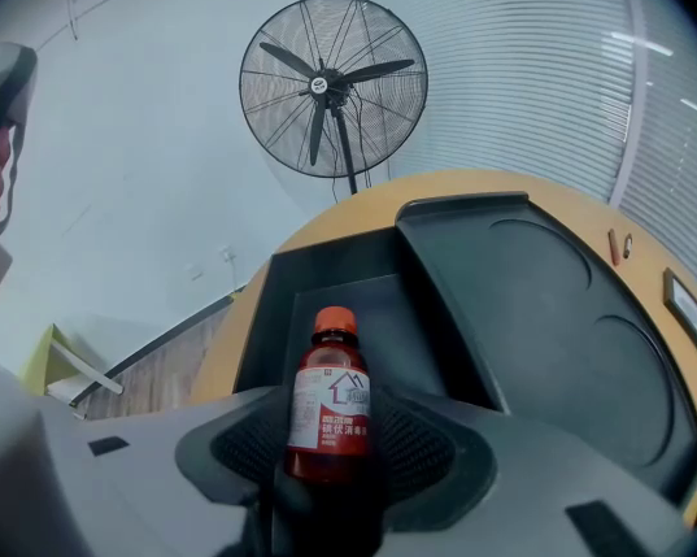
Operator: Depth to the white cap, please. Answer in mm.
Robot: No white cap in view, so I can't say.
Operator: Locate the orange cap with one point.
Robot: (x=335, y=321)
